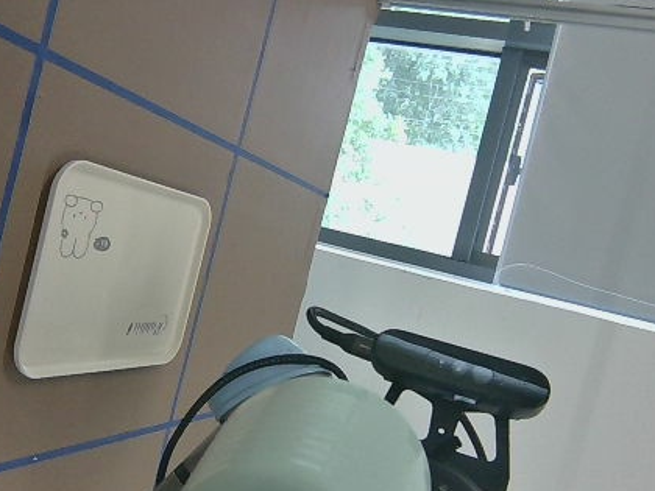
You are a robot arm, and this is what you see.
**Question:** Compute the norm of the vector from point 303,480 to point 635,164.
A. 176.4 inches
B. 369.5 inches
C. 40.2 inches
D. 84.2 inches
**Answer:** D.

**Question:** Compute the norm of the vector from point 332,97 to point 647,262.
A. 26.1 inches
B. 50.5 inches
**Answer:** B.

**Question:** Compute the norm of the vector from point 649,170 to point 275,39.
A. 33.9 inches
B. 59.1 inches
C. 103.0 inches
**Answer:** B.

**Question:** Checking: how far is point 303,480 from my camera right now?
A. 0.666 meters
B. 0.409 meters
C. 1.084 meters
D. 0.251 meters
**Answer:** D.

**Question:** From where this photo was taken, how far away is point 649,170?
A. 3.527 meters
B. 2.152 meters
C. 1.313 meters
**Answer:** B.

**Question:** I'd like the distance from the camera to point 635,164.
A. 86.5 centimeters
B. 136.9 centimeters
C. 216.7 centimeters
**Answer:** C.

